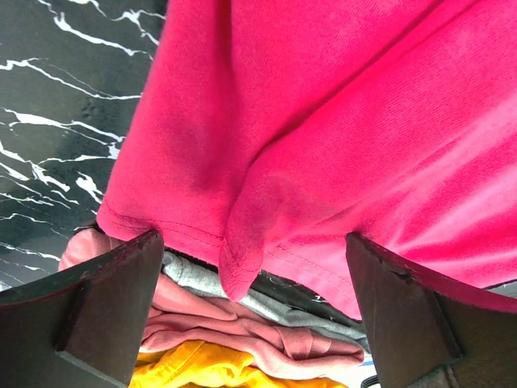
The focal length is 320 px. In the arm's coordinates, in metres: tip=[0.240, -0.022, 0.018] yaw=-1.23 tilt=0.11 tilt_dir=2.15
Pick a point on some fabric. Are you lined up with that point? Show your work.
Fabric: pixel (299, 124)
Spot straight below the gripper: (255, 237)
Gap right in the image ≈ 0.013 m
Gap up in the image ≈ 0.067 m
Image right, in the arm's axes = (cos(yaw), sin(yaw)) = (cos(-1.23), sin(-1.23)) = (0.334, -0.942)
Image up, in the arm's axes = (-sin(yaw), cos(yaw)) = (0.942, 0.334)
Move = gap right · image right + gap up · image up = 0.013 · (0.334, -0.942) + 0.067 · (0.942, 0.334) = (0.067, 0.010) m
Target = tip + move = (0.240, -0.022) + (0.067, 0.010) = (0.307, -0.012) m
Length of the move = √(0.067² + 0.010²) = 0.068 m
Lined up (within 0.02 m)? 0.068 ≥ 0.02, so no
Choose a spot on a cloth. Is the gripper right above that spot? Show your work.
Cloth: pixel (198, 363)
Spot straight below the gripper: (255, 237)
Gap right in the image ≈ -0.028 m
Gap up in the image ≈ -0.077 m
Image right, in the arm's axes = (cos(yaw), sin(yaw)) = (cos(-1.23), sin(-1.23)) = (0.334, -0.942)
Image up, in the arm's axes = (-sin(yaw), cos(yaw)) = (0.942, 0.334)
Move = gap right · image right + gap up · image up = -0.028 · (0.334, -0.942) + (-0.077) · (0.942, 0.334) = (-0.082, 0.001) m
Target = tip + move = (0.240, -0.022) + (-0.082, 0.001) = (0.158, -0.021) m
Length of the move = √((-0.082)² + 0.001²) = 0.082 m
Lined up (within 0.02 m)? 0.082 ≥ 0.02, so no
